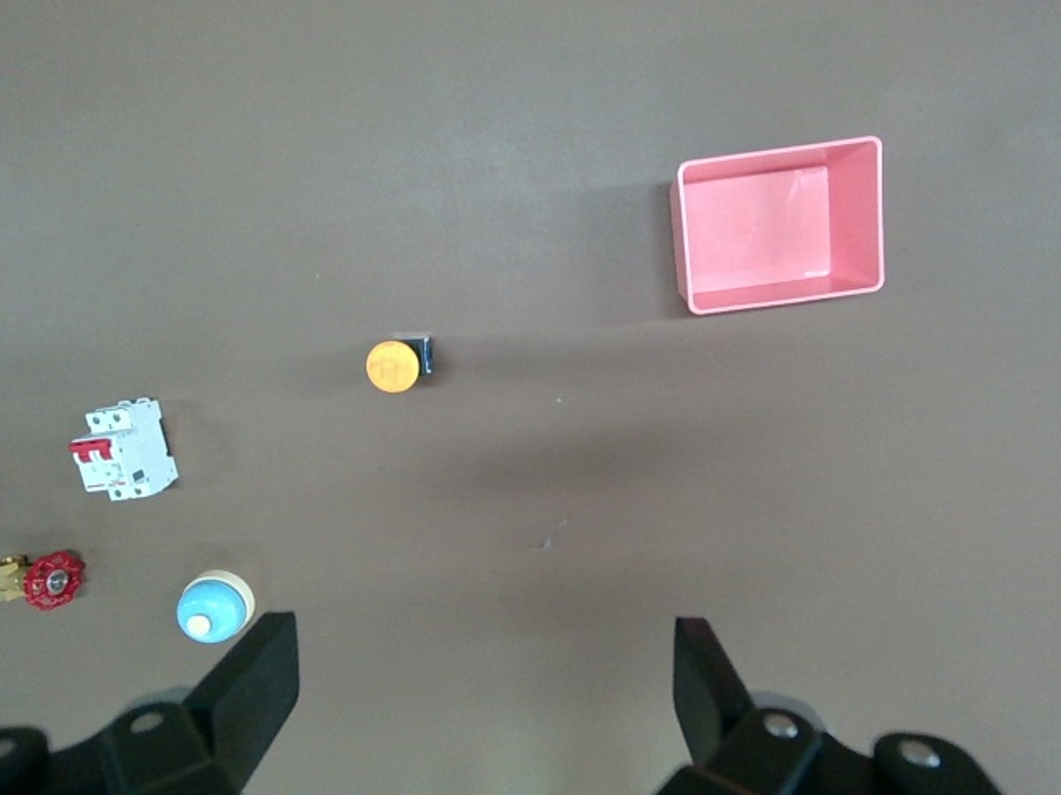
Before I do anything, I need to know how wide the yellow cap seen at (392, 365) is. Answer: around 38 millimeters
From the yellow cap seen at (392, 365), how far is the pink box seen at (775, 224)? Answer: around 329 millimeters
